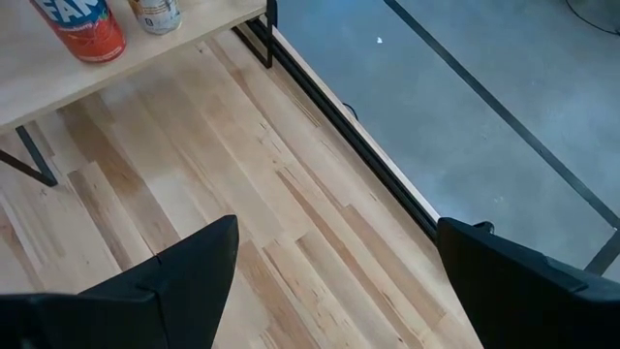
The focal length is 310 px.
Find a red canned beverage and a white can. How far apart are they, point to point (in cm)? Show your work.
Red canned beverage: at (82, 23), depth ≈ 33.1 cm
White can: at (156, 22), depth ≈ 40.1 cm
Offset in the image plane ≈ 5.6 cm
Depth offset = 40.1 - 33.1 = 7.0 cm
Distance = √(offset in the image plane² + depth offset²) = √(5.6² + 7.0²) = 9.0 cm
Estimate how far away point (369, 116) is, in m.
1.646
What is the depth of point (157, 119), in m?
0.536
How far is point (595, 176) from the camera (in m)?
1.704
